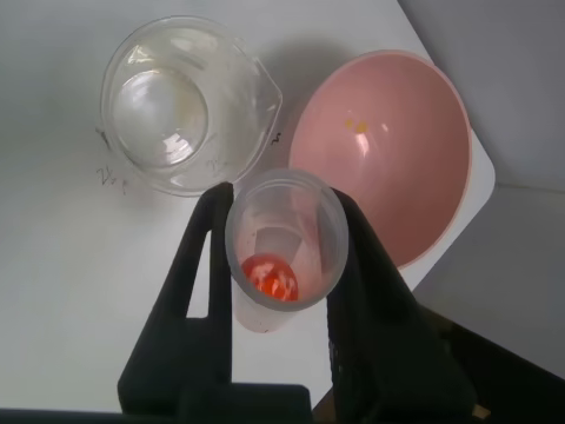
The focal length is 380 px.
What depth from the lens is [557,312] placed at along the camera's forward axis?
1.806 ft

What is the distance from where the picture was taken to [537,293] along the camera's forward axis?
0.55 m

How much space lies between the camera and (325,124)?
0.31 metres

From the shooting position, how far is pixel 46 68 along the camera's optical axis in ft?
0.75

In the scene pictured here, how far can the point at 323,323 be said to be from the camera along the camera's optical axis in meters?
0.36

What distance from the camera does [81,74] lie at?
237 mm

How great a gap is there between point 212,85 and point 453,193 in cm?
19.7

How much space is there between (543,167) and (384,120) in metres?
0.18

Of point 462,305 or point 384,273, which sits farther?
point 462,305

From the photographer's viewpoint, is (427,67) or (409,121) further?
(409,121)

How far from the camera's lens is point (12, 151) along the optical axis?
0.23 meters

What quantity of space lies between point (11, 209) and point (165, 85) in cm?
13.2

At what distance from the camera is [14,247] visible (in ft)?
0.77

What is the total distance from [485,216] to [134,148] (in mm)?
427

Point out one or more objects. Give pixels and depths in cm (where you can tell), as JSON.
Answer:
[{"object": "empty beaker", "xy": [178, 104]}, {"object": "red tube", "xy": [276, 252]}, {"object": "pink bowl", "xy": [386, 153], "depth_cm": 32.9}]

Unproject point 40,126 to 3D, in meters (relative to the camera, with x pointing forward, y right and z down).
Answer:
(0.231, -0.156, -0.055)

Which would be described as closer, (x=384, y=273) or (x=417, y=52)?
(x=384, y=273)

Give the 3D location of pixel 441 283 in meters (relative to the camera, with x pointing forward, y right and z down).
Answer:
(0.740, 0.294, 0.133)
